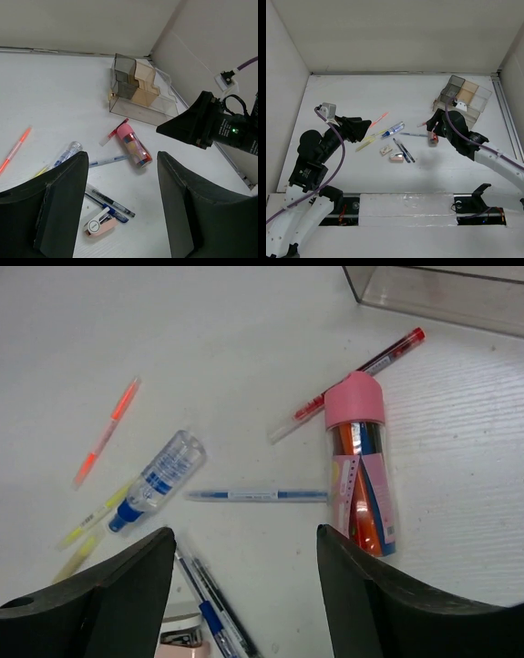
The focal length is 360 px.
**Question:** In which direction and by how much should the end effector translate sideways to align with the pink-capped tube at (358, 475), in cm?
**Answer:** 7.2 cm right.

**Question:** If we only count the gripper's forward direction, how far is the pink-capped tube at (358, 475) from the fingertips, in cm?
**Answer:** 7.7 cm.

